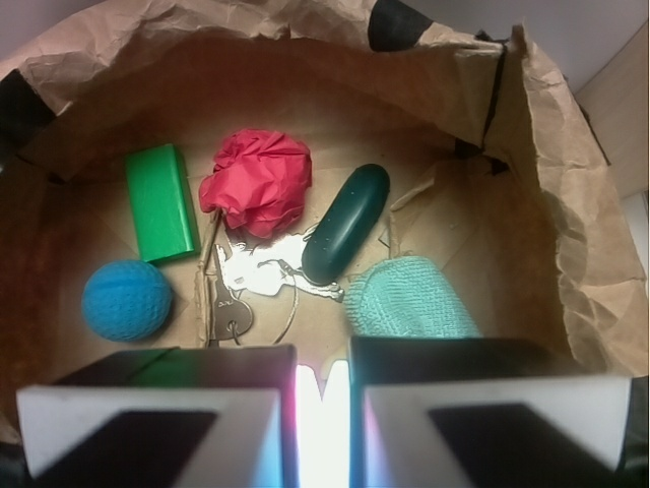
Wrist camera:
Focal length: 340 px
Next, the distance between the dark green oblong case at pixel x=345, y=225 and the keys at pixel x=266, y=276. I need it in mm. Answer: ~54 mm
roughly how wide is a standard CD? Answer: About 12 cm across
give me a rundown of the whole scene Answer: Several small items are lying on crinkled brown paper with raised sides, including a blue ball, a green block, a red wad, a dark green oblong object, a key on a ring with a shiny metal piece, and a teal knitted item. Gripper jaws stick in from the bottom edge, and there are black patches along the rim of the paper.
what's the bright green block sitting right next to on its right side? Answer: The crumpled red wad
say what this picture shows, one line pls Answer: A gripper's view down into a brown paper-lined space holding a handful of small, mostly colorful objects.
The brown paper bag at pixel x=569, y=255 is how far from the camera, in mm? Answer: ~86 mm
